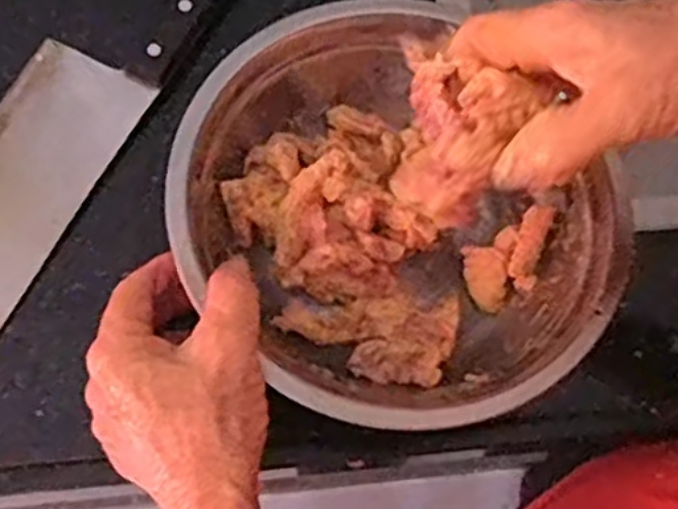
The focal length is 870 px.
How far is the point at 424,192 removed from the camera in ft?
1.218

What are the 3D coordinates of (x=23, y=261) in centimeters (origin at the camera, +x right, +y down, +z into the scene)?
(-15.5, 0.3, 42.0)

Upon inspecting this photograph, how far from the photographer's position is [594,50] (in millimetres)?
306

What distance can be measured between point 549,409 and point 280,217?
0.163 meters

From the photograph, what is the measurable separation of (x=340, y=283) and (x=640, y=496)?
0.165 m

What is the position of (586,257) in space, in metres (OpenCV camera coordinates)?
(0.114, 0.001, 0.409)

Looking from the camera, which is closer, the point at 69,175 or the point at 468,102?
the point at 468,102

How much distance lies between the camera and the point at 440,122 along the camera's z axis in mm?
341

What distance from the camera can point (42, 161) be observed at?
441 millimetres

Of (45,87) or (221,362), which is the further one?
(45,87)

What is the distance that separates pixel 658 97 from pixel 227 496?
203 millimetres

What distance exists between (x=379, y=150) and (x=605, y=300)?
0.438 ft

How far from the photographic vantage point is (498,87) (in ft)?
1.048

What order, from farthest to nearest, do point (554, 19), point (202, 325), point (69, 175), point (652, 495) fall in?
point (69, 175) > point (652, 495) > point (202, 325) > point (554, 19)

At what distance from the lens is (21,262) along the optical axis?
0.420 m

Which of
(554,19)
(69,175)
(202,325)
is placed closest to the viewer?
(554,19)

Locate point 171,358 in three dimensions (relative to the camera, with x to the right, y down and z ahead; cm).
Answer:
(-6.8, 4.2, 34.9)

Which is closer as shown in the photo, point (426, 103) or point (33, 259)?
point (426, 103)

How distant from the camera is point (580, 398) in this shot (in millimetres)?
437

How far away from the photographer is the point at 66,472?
0.395 metres

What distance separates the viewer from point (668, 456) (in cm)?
42.1

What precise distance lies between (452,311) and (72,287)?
187 millimetres

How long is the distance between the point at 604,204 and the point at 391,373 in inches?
4.99
